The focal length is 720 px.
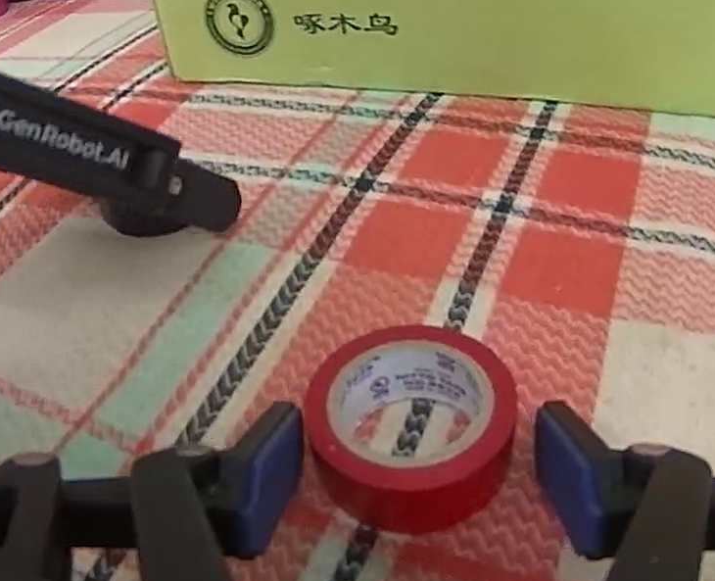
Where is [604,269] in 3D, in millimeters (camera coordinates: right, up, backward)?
(73, 6, -208)

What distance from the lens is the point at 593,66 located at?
0.27 m

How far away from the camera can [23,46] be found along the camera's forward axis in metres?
0.44

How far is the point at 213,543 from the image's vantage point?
0.07 metres

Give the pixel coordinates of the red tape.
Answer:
[412, 441]

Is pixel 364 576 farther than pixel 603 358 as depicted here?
No

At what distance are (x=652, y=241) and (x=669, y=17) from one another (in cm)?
9.4

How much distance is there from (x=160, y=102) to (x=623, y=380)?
250mm

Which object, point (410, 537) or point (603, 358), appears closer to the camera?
point (410, 537)

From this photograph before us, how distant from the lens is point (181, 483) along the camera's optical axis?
0.291 ft

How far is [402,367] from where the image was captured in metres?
0.15

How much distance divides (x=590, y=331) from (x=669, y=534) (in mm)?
121

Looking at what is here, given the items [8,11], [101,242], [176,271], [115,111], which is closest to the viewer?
[176,271]

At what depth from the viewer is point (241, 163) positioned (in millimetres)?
279

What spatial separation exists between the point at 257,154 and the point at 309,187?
0.04 m

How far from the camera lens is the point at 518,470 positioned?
149 millimetres

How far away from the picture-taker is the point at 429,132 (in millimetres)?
275

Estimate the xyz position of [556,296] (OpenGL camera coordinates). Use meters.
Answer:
(0.056, -0.002, -0.201)
